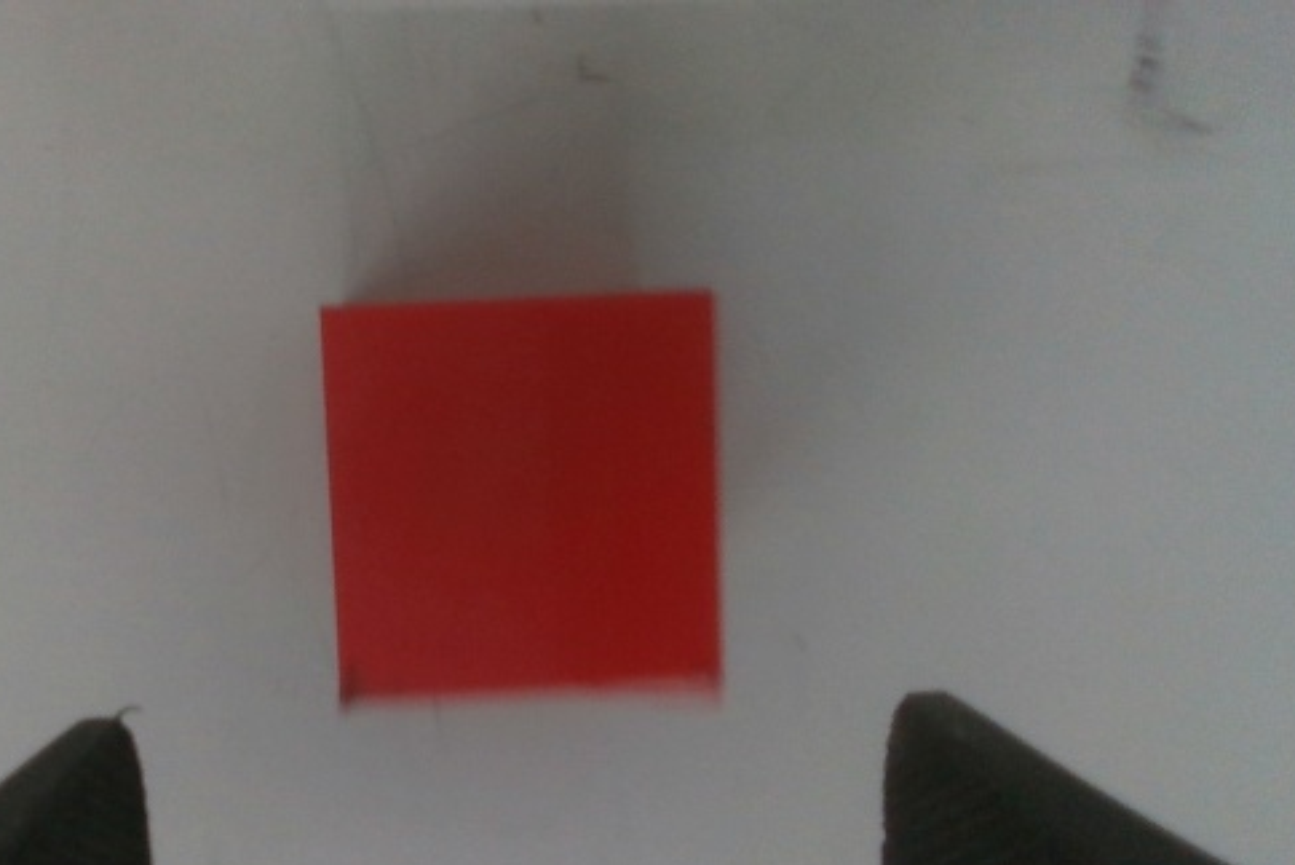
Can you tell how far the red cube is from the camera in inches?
6 inches

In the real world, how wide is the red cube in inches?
2 inches

